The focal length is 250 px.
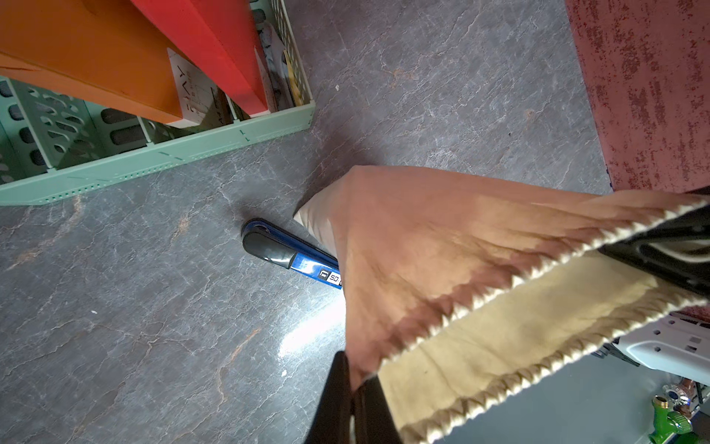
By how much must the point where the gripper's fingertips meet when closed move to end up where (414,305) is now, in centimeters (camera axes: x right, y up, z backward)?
(2.2, 2.2, 0.6)

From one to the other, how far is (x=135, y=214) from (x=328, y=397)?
361mm

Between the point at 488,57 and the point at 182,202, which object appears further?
the point at 488,57

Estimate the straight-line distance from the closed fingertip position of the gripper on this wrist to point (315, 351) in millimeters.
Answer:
324

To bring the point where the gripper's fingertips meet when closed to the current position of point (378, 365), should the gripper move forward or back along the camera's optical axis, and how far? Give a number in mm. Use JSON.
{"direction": "back", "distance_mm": 17}

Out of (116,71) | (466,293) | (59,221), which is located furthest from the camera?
(59,221)

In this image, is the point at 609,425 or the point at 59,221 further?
the point at 609,425

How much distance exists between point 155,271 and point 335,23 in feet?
1.298

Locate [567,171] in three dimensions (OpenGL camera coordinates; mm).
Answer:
(412, 88, -478)

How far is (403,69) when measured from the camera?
38.1cm

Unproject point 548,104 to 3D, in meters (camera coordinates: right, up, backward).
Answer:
(0.357, 0.198, -0.454)

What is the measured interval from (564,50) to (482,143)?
0.236 metres

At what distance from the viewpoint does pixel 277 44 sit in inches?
11.77

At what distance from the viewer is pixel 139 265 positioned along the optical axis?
316 mm

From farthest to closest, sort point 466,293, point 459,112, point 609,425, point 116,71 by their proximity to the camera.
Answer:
1. point 609,425
2. point 459,112
3. point 116,71
4. point 466,293

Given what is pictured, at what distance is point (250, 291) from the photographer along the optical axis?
0.352 metres

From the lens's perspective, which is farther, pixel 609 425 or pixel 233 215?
pixel 609 425

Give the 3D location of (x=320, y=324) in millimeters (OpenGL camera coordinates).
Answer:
(-48, -149, -381)

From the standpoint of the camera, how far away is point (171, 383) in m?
0.336

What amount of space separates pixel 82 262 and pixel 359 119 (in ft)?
1.290

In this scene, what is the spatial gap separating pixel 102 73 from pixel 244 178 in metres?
0.184

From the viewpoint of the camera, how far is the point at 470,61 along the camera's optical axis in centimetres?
40.8

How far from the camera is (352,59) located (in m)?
0.361

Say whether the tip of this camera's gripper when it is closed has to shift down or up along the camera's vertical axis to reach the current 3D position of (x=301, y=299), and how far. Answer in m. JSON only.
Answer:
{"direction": "down", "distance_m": 0.060}

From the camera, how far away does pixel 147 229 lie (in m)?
0.316

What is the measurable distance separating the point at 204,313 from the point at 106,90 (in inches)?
10.67

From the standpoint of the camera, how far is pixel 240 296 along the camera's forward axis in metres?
0.349
